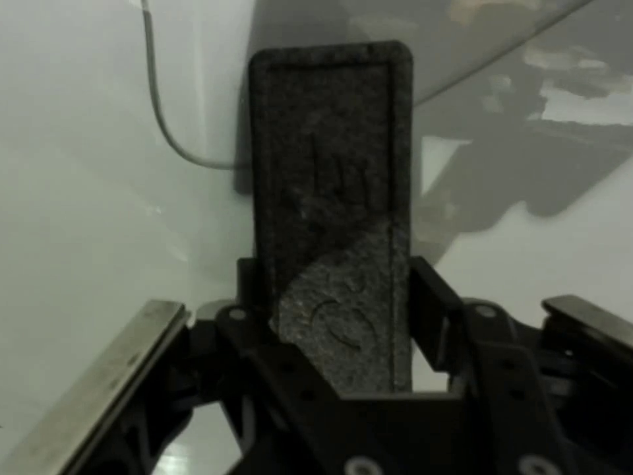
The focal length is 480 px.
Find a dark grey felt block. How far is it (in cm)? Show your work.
Pixel: (331, 91)
Edge pixels: (255, 223), (410, 216)
Size in pixels = sqrt((410 - 255)**2 + (223 - 216)**2) = 155 px
Physical size ~ 4.9 cm
Distance from the camera = focal length * physical size / size in pixels = 480 * 4.9 / 155 = 15.2 cm
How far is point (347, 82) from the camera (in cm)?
14.7
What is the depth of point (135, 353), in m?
0.10
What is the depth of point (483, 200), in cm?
18.5
